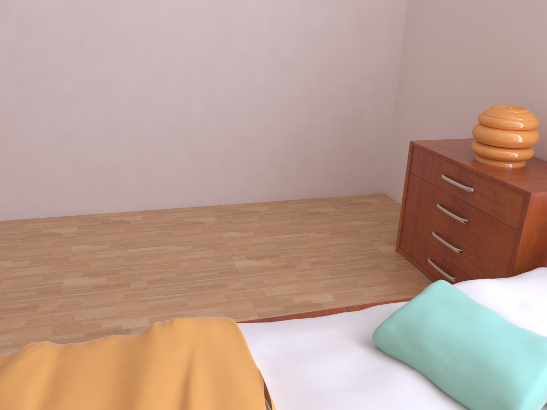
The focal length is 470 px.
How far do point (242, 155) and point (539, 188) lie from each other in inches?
72.5

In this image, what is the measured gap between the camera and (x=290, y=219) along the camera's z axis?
3.01m

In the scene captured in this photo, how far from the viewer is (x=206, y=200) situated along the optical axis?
317 cm

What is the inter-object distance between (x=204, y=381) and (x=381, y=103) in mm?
2567

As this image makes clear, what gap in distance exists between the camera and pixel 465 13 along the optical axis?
2549 mm

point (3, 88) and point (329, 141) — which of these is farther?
point (329, 141)

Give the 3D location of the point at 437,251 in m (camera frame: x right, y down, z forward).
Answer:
(0.78, 0.22, 2.26)

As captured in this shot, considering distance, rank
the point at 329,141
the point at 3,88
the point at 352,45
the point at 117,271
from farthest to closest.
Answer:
1. the point at 329,141
2. the point at 352,45
3. the point at 3,88
4. the point at 117,271

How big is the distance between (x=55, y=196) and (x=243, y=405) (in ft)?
7.43

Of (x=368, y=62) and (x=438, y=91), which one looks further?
(x=368, y=62)

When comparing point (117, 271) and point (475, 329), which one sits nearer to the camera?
point (475, 329)

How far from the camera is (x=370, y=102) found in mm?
3246

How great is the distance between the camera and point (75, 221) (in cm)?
288

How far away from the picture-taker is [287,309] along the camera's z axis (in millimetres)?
2055

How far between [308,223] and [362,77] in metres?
1.06

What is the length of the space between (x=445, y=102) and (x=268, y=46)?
3.65 ft

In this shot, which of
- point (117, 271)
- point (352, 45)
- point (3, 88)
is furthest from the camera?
point (352, 45)

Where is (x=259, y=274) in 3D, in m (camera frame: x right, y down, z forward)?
(-0.07, 0.34, 2.33)

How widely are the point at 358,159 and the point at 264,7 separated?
1209 mm

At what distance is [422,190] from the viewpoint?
7.69ft

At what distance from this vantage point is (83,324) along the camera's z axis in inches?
75.2

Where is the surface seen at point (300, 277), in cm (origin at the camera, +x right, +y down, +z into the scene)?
(13, 36, 232)

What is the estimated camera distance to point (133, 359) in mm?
1224
